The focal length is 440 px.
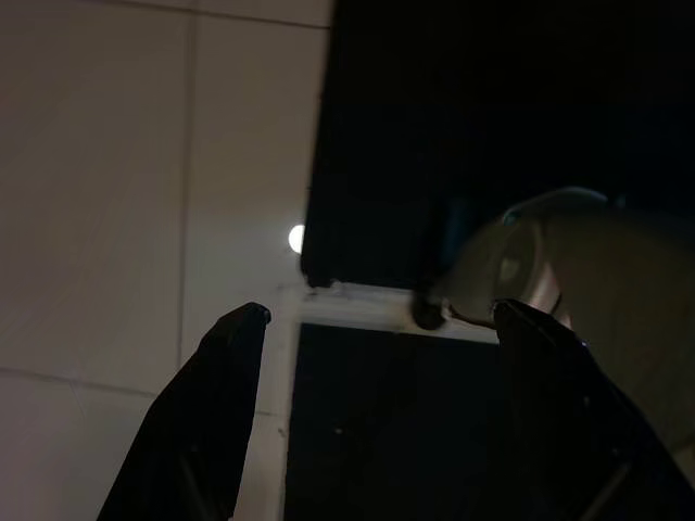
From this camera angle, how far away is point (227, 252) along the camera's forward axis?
2.085 ft

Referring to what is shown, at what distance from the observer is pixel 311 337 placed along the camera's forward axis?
64.1 cm

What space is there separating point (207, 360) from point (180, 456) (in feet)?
0.06

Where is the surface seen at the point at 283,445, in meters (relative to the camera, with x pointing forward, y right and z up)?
(0.688, -0.106, -0.290)

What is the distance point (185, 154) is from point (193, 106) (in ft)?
0.22

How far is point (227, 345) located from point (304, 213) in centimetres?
53.5

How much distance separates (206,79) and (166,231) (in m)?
0.22

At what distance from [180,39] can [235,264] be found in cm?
31.6

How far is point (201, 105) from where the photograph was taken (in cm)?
60.9

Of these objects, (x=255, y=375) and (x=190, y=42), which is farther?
(x=190, y=42)

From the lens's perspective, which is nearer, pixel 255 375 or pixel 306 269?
pixel 255 375

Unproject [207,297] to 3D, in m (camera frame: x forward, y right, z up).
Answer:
(0.651, -0.212, -0.057)

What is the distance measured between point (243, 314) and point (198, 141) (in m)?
0.58

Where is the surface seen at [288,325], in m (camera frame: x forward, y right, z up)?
(0.641, -0.092, -0.095)

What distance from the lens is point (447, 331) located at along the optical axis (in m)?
0.59

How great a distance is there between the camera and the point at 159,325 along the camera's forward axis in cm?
67.0

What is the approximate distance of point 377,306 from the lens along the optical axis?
61.8 centimetres

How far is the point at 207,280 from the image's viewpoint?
25.46 inches

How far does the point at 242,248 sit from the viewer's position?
0.63 meters

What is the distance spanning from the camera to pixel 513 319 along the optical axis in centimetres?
10.2

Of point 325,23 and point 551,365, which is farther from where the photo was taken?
point 325,23
